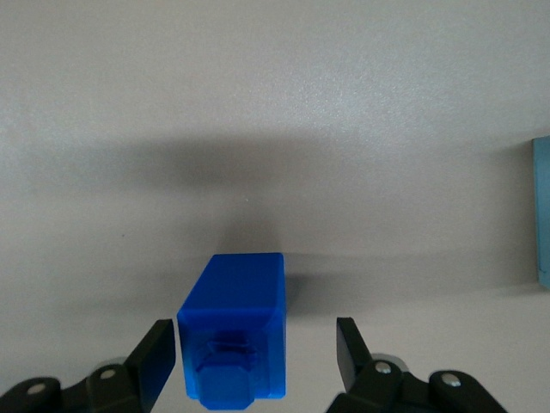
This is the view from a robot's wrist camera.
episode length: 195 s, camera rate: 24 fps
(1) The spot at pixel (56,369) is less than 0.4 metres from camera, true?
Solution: Yes
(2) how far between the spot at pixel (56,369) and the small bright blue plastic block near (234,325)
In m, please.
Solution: 0.172 metres
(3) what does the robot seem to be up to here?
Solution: picking up an object
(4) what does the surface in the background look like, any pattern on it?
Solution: it's a plain greyish surface with no printed pattern, just soft shadows across it.
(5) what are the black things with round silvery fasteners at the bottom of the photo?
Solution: they're the two fingers of the gripper.
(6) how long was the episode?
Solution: the episode was 195 s long.
